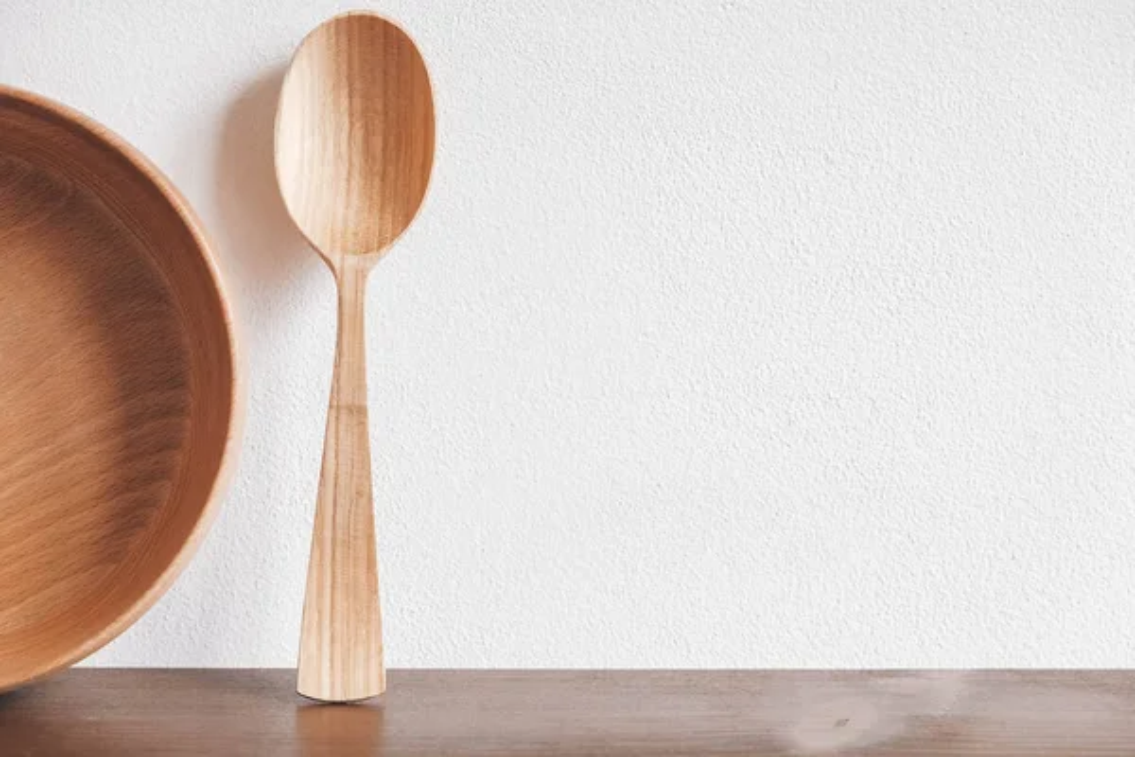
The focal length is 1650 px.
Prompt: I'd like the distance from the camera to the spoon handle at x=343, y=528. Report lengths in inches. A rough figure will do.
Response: 26 in

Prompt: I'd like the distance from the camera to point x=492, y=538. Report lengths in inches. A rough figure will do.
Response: 28 in

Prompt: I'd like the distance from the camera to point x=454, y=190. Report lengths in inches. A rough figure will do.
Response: 28 in

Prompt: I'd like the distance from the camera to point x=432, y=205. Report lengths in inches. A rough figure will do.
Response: 28 in

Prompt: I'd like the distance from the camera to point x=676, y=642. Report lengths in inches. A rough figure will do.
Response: 28 in

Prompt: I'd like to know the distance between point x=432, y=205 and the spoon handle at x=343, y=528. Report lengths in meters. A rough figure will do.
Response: 0.15 m

